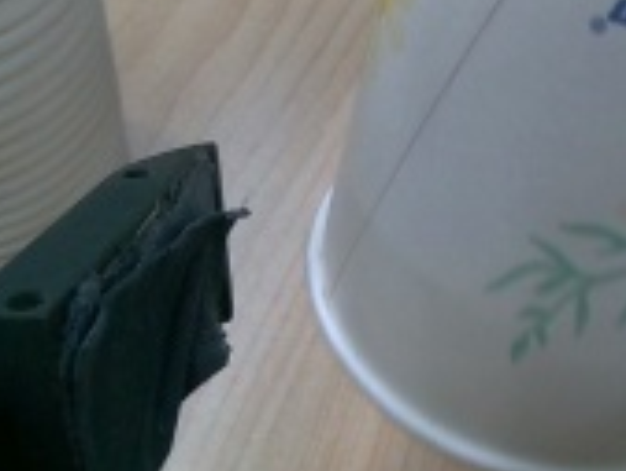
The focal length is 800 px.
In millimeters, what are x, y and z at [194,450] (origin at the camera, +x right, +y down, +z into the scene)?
(-25, 48, 191)

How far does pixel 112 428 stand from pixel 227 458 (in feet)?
0.38

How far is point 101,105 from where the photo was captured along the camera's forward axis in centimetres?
18.8

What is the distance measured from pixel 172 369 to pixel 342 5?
0.675 feet

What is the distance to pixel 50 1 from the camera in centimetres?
15.1

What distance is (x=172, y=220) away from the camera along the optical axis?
87 mm

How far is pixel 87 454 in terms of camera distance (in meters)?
0.07

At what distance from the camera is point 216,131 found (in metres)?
0.24

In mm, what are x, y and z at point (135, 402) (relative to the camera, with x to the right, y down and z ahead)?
(-16, 16, 82)

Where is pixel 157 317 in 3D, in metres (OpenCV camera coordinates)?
(-0.015, 0.008, 0.084)

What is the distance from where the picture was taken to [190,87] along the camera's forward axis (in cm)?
24.7

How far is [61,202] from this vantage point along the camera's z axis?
0.19m

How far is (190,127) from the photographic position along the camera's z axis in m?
0.24

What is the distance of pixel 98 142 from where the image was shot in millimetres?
193
